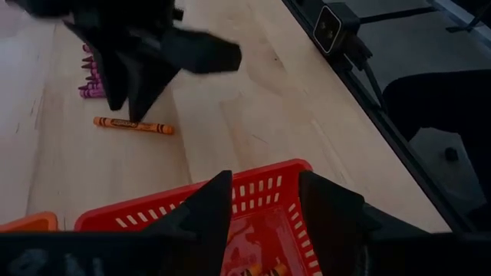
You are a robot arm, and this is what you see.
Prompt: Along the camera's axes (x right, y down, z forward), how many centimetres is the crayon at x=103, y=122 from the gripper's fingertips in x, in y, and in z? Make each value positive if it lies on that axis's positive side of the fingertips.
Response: -16.0, -3.8, 14.7

